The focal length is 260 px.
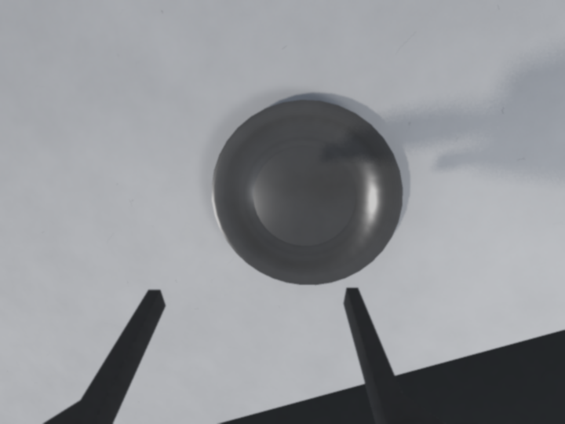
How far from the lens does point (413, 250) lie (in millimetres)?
222

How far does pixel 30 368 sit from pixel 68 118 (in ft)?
1.233

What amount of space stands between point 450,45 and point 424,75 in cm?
2.2

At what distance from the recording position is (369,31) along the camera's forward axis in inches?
7.06

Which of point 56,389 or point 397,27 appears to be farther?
point 56,389

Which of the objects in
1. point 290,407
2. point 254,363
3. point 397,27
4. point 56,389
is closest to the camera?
point 397,27

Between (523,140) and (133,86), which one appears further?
(133,86)

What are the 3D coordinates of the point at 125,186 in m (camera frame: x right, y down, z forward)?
(-0.154, -0.025, 0.251)

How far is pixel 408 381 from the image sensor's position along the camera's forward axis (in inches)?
22.01

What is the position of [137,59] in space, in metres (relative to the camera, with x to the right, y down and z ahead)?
(-0.119, -0.126, 0.212)

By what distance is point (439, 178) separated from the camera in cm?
20.1

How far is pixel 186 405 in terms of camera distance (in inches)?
13.24

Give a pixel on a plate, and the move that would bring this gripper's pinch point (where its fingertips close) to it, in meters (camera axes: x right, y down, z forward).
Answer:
(307, 192), offset (0.033, -0.053, 0.107)

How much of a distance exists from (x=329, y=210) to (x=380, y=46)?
124mm

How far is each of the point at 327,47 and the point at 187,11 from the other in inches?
4.32

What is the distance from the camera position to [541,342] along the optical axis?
0.488m

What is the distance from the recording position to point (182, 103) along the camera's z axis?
217mm

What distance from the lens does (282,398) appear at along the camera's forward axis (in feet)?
0.993
